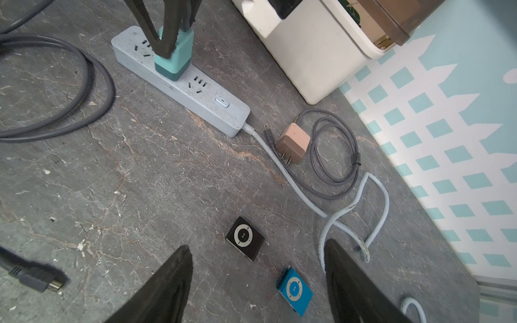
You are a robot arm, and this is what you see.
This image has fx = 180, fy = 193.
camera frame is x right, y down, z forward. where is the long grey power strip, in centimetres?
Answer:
(-7.3, -7.7, 22.8)
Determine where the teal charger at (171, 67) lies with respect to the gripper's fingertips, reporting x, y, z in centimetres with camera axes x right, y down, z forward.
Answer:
(-9.3, -14.2, 10.5)
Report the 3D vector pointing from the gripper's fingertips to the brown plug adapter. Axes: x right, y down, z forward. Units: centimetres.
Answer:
(5.4, -6.6, 17.3)
